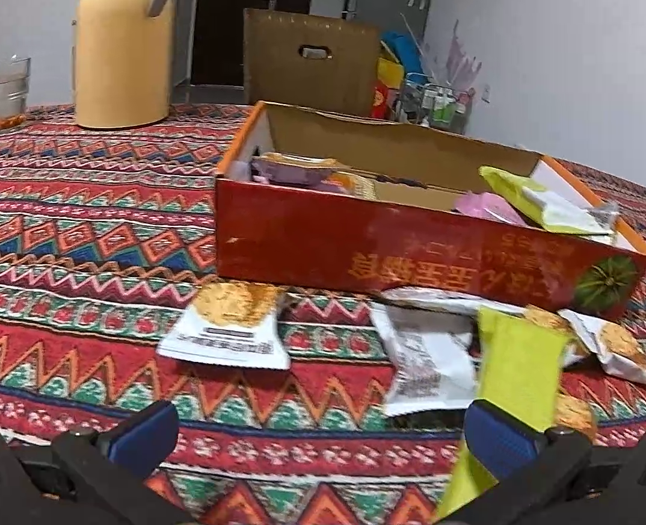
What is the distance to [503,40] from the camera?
1.68m

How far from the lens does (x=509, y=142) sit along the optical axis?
1.64m

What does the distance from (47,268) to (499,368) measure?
0.28 m

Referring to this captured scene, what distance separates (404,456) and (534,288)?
6.61 inches

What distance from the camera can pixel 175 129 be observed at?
1.838 ft

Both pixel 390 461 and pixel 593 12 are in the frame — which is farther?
pixel 593 12

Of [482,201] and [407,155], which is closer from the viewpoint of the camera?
[482,201]

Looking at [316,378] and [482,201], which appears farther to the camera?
[482,201]

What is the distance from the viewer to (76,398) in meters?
0.19

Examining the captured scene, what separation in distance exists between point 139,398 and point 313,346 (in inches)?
3.92

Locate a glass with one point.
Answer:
[3,93]

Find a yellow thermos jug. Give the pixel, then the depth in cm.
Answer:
(123,24), 47.4 cm

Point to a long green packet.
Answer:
[516, 379]

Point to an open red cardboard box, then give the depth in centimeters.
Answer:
(420, 247), 27.4 centimeters

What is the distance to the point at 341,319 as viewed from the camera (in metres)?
0.27

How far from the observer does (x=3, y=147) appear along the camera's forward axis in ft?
1.50

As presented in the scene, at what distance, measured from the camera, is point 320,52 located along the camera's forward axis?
114.9 centimetres

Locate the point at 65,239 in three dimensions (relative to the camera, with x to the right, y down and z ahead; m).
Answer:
(-0.194, -0.020, 0.301)

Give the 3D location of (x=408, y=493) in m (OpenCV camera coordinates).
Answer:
(0.037, 0.099, 0.173)

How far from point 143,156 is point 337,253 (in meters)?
0.30

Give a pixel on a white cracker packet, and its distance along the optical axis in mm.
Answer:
(228, 331), 228 mm

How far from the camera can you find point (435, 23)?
100.62 inches
